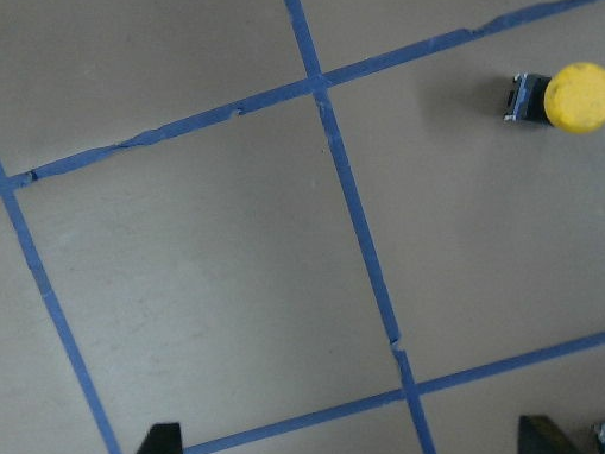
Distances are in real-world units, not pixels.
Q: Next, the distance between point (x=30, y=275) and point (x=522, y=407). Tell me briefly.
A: The distance of point (x=30, y=275) from point (x=522, y=407) is about 385 millimeters.
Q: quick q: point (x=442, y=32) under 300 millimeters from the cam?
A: no
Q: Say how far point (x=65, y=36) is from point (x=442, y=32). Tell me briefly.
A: Point (x=65, y=36) and point (x=442, y=32) sit about 256 millimeters from each other.
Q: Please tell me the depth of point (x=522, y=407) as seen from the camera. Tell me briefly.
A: The depth of point (x=522, y=407) is 420 millimeters.
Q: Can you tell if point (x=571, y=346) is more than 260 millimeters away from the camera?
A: yes
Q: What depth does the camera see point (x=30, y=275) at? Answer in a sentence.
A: As far as I can tell, point (x=30, y=275) is 414 millimeters from the camera.
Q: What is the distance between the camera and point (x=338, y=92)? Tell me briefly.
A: The depth of point (x=338, y=92) is 381 millimeters.
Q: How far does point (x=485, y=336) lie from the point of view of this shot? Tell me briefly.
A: The distance between the lens and point (x=485, y=336) is 411 millimeters.
